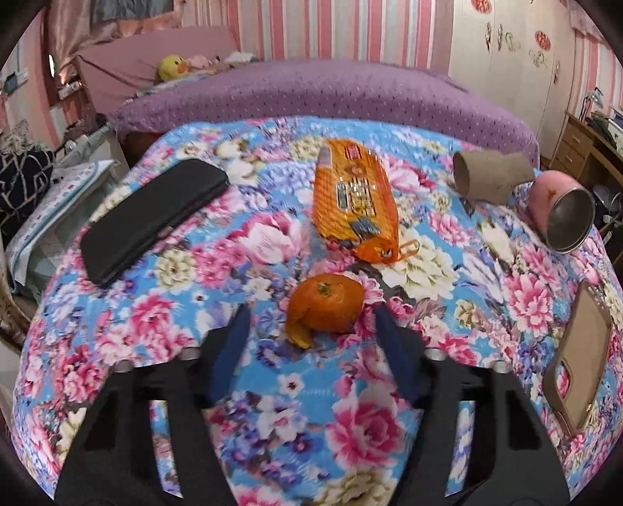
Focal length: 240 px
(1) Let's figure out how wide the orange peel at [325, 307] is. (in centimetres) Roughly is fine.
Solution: approximately 3 cm
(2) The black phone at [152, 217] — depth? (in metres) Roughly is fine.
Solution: approximately 0.16 m
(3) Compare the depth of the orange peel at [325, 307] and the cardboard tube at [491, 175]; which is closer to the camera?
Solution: the orange peel
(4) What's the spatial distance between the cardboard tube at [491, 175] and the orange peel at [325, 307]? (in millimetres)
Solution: approximately 190 mm
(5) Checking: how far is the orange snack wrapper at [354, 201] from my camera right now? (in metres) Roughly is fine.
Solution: approximately 0.19 m
